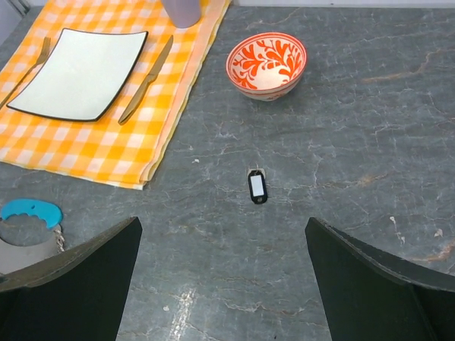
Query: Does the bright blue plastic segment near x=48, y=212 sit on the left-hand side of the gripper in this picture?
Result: Yes
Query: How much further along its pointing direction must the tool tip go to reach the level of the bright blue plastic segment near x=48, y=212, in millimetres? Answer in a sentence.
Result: To be level with the bright blue plastic segment near x=48, y=212, the gripper must still advance 179 mm.
